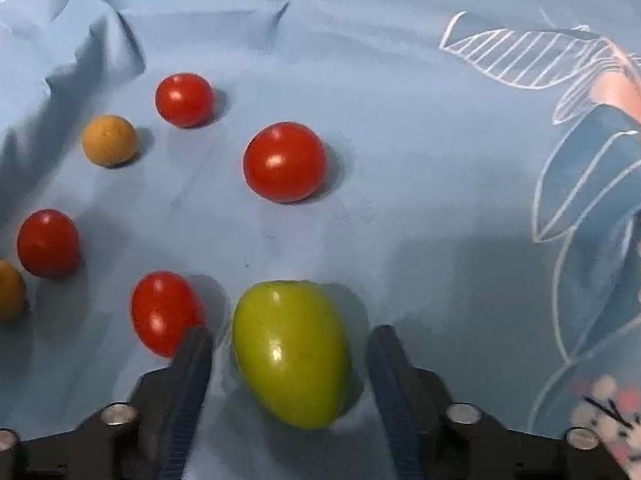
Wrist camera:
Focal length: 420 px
Prompt: what is distance of the green mango at x=289, y=339 to the camera
(A) 219 mm
(B) 103 mm
Response: (B) 103 mm

Prompt: Estimate the green mango at x=289, y=339's real width, not how big it looks in the image.
(A) 15 mm
(B) 30 mm
Response: (B) 30 mm

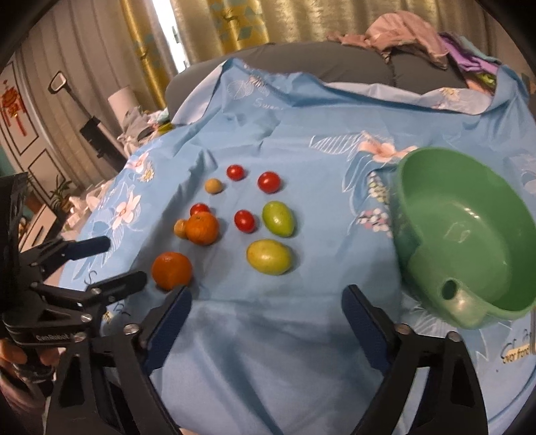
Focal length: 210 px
Prompt: what is distance of the small tan fruit at x=213, y=186 to the camera
(A) 140 mm
(B) 300 mm
(C) 642 mm
Response: (B) 300 mm

Prompt: Estimate the tomato at x=268, y=181's real width, not how big it looks in the image.
(A) 30 mm
(B) 19 mm
Response: (A) 30 mm

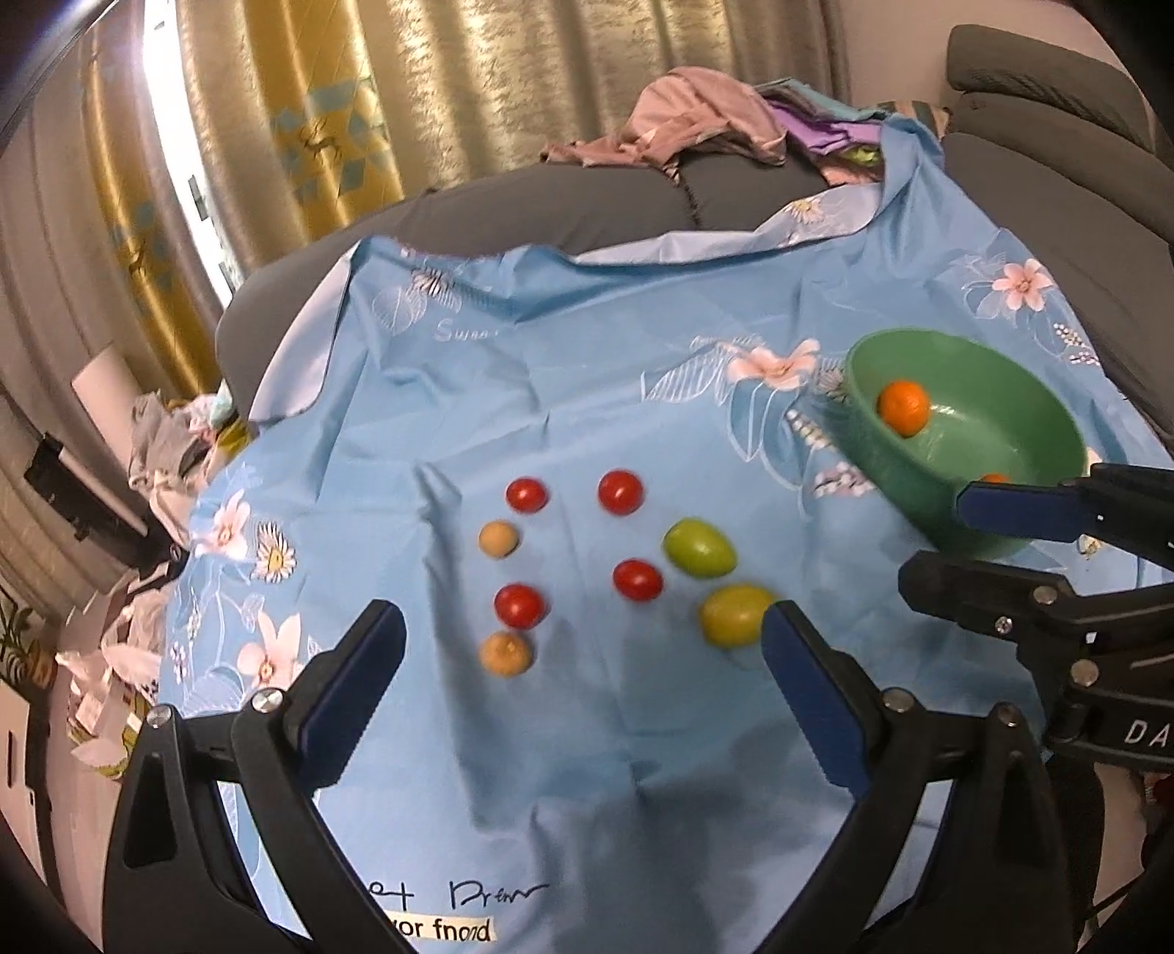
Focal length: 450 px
Prompt: what is distance of the yellow-green fruit at x=731, y=610 to the camera
(A) 216 mm
(B) 428 mm
Response: (A) 216 mm

Prompt: Estimate the red tomato at x=519, y=607's real width, not how big it looks in the image.
(A) 29 mm
(B) 61 mm
(C) 7 mm
(D) 14 mm
Response: (A) 29 mm

